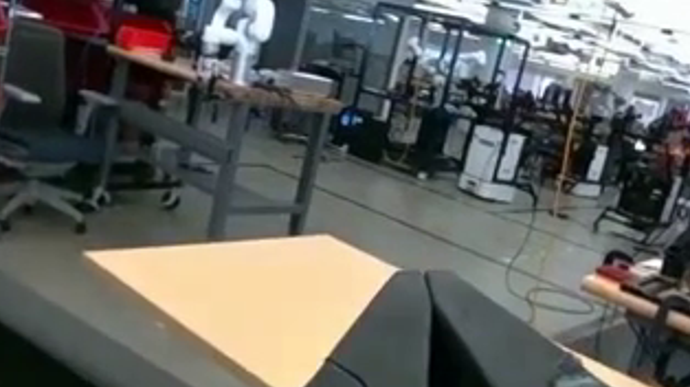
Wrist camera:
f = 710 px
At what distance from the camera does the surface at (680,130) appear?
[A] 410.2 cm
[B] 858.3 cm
[A]
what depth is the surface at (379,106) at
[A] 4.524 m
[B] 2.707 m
[A]
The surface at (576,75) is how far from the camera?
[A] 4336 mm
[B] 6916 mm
[A]
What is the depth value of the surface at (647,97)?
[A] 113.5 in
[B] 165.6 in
[B]
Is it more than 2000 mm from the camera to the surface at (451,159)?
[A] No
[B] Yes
[B]
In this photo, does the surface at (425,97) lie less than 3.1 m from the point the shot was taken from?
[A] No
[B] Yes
[A]
